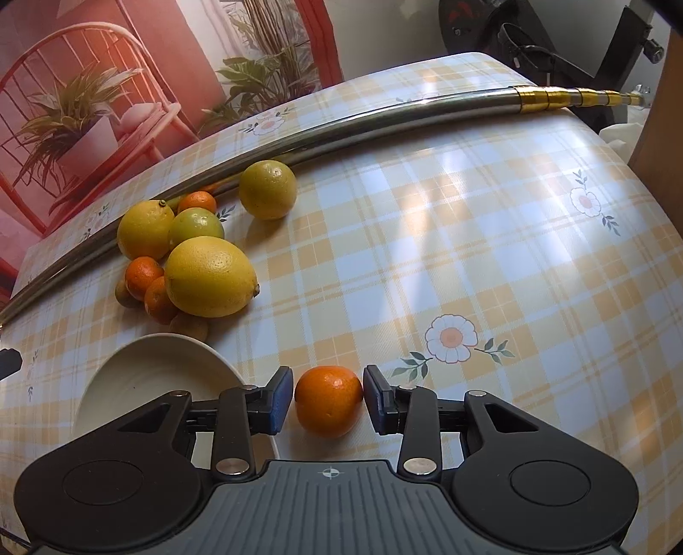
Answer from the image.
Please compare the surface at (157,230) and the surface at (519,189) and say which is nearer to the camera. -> surface at (519,189)
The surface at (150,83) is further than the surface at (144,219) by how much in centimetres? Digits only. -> 25.0
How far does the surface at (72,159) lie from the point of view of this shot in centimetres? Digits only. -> 45.0
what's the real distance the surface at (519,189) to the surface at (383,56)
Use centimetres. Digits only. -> 123.4
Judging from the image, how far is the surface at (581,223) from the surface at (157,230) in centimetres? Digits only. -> 33.8
